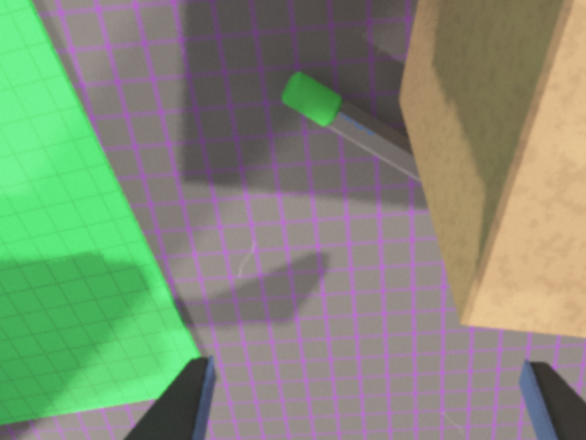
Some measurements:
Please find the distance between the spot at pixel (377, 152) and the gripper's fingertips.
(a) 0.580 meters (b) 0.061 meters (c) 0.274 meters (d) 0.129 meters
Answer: (b)
